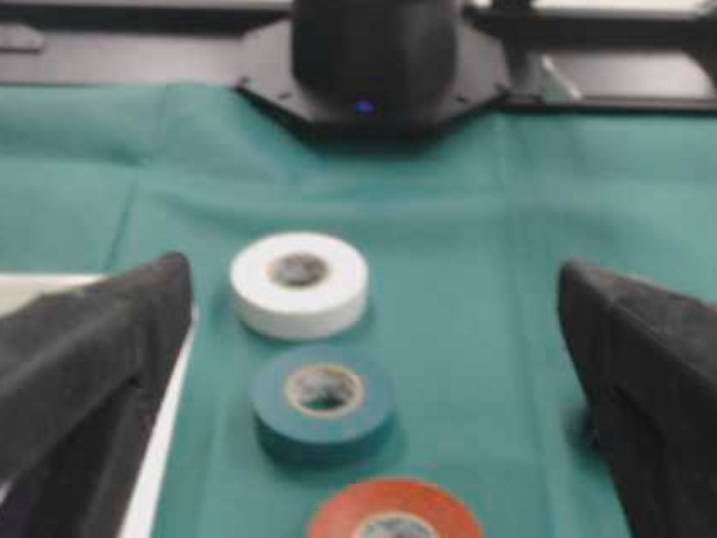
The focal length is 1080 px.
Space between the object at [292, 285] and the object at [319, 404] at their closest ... 0.030 m
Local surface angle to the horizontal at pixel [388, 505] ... 9 degrees
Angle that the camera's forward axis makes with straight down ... 54 degrees
